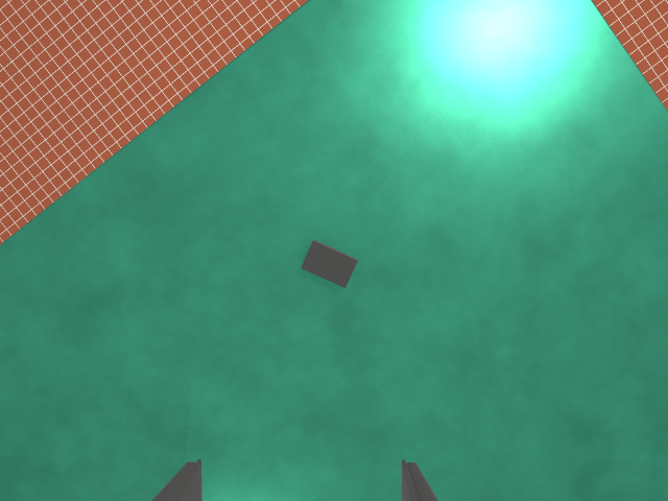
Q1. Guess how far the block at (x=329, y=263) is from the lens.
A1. 44.5cm

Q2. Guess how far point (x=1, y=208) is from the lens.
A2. 136.3cm

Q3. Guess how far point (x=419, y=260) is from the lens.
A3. 45.6cm

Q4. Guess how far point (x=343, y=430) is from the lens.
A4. 47.3cm

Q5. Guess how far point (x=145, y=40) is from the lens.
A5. 131.3cm

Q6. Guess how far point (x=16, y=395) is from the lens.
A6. 47.7cm

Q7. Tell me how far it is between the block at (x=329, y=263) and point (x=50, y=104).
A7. 120.5cm

